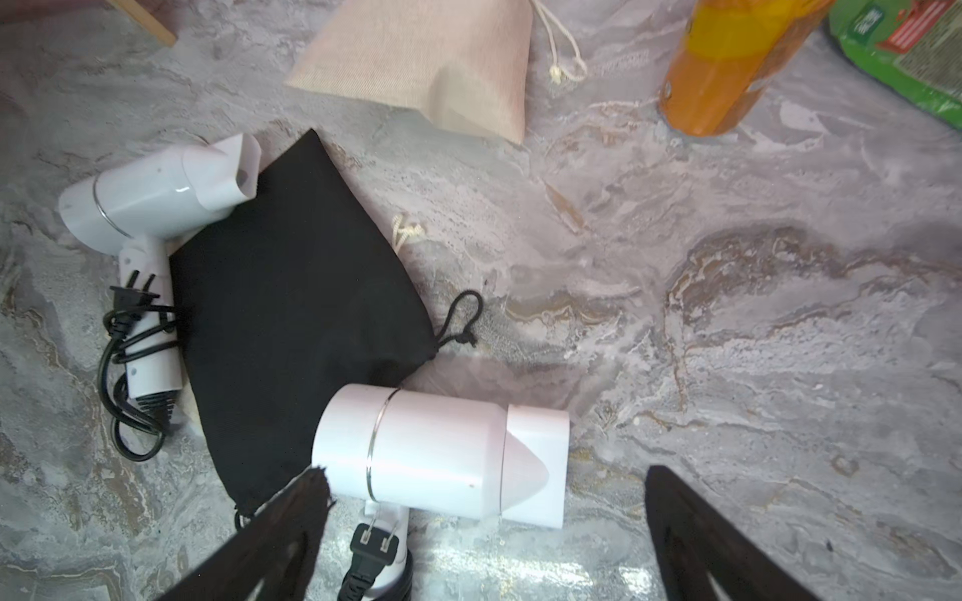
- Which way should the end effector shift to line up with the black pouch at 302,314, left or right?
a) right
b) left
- b
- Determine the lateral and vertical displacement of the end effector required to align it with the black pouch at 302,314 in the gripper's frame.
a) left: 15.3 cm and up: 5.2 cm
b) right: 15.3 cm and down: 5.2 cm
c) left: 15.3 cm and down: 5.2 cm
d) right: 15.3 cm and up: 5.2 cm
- c
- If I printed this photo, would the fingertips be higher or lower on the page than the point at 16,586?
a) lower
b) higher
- b
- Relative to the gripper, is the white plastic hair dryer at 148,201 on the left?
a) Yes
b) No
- a
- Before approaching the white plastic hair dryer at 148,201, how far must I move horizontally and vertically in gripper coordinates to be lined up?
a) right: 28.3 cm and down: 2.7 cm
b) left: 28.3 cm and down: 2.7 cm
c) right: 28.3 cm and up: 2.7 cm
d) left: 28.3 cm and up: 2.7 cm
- d
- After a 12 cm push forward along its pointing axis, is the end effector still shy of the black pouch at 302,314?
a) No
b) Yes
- b
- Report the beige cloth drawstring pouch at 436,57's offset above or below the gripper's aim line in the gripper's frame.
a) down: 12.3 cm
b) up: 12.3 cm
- b
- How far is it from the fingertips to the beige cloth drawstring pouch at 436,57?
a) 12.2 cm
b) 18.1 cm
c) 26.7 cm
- c
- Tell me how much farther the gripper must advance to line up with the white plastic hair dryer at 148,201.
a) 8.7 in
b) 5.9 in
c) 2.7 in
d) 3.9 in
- a
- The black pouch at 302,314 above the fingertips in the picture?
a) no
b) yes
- b
